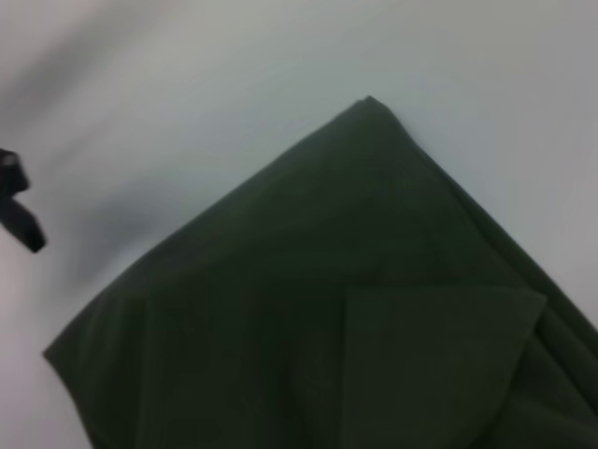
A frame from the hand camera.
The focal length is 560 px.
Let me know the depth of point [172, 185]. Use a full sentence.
Along the camera's viewing axis, point [172, 185] is 35.3 cm out.
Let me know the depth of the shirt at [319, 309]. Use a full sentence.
Along the camera's viewing axis, the shirt at [319, 309] is 29.1 cm out.
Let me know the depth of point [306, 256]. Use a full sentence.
Along the camera's viewing axis, point [306, 256] is 30.3 cm out.
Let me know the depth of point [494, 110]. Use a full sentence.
Along the camera's viewing axis, point [494, 110] is 32.0 cm out.
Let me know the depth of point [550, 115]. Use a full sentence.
Along the camera's viewing axis, point [550, 115] is 31.0 cm out.
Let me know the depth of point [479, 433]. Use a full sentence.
Along the camera's viewing axis, point [479, 433] is 25.3 cm out.
